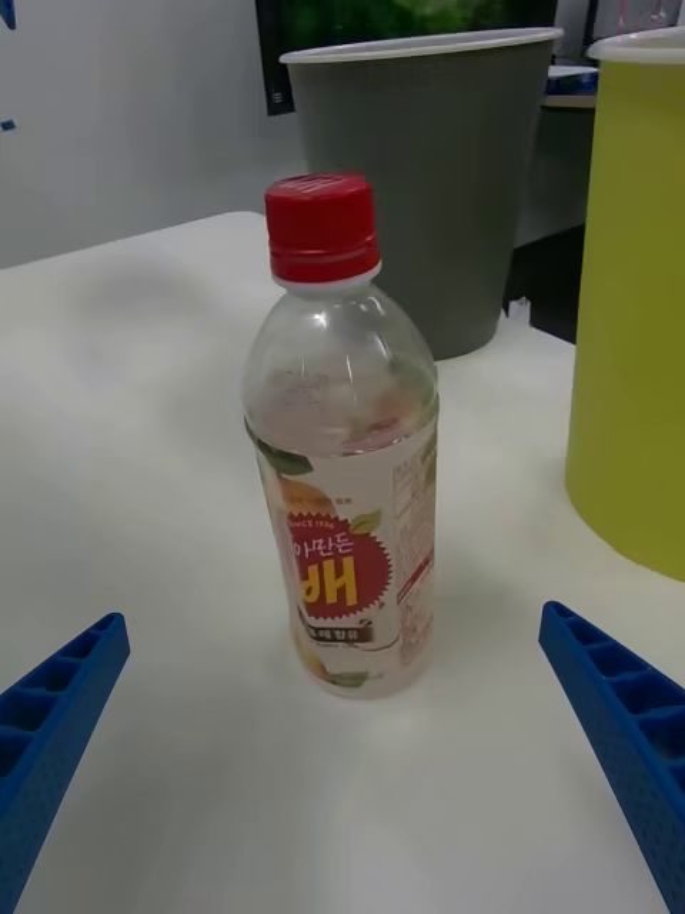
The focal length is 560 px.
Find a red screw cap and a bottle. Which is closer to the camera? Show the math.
Red screw cap: pixel (323, 226), depth ≈ 14.6 cm
Bottle: pixel (344, 443), depth ≈ 17.0 cm
Compare the depths: 14.6 < 17.0
Closer to the camera: red screw cap
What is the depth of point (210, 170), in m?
1.724
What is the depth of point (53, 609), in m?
0.310
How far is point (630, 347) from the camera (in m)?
0.248
